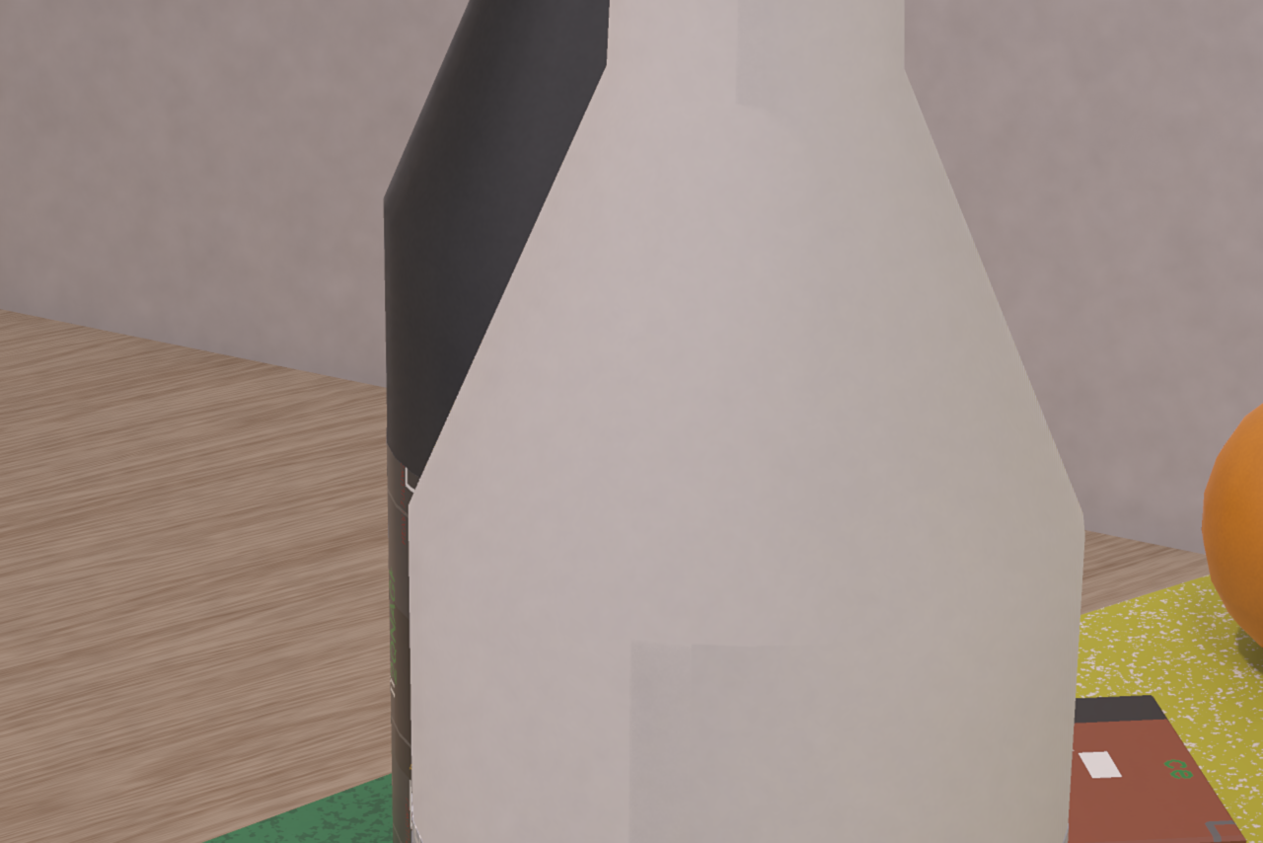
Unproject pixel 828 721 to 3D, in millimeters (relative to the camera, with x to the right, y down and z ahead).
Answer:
(20, 31, 348)

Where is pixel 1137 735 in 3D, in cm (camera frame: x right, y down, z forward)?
(10.5, 6.5, 70.2)

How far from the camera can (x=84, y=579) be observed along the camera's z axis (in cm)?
306.1

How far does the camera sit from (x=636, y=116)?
353 millimetres

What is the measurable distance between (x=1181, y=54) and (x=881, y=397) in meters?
2.723

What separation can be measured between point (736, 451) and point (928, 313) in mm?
26

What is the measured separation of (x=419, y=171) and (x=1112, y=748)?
10.64 inches

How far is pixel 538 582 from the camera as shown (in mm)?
352

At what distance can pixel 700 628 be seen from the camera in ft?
1.131

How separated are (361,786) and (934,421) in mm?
320

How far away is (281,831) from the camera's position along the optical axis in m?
0.634

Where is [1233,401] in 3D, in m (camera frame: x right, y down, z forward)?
(0.551, -0.019, 3.085)

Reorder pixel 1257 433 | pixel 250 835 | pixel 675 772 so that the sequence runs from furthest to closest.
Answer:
pixel 1257 433
pixel 250 835
pixel 675 772

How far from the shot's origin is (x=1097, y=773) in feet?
2.247

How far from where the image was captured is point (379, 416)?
3483mm

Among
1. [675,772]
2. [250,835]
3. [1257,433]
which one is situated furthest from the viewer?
[1257,433]

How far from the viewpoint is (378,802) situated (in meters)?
0.646

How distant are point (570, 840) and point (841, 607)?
4.0cm

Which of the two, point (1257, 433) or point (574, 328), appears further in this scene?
point (1257, 433)

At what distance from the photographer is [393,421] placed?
0.498 m

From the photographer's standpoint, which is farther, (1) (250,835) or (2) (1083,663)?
(2) (1083,663)

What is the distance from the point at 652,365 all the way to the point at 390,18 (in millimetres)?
3115

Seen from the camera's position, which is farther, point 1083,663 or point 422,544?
point 1083,663
